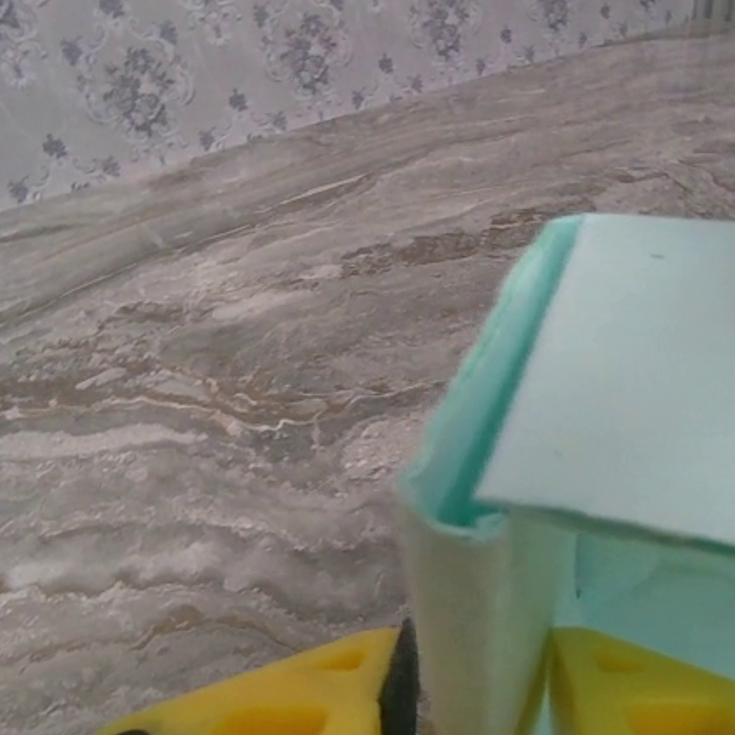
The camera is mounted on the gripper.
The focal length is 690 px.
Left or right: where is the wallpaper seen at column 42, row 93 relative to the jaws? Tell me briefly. I'm going with left.
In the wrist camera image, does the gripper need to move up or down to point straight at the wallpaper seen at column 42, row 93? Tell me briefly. Up, in the camera frame.
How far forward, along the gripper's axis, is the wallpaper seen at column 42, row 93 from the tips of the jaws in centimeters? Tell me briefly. 35.1 centimetres forward.
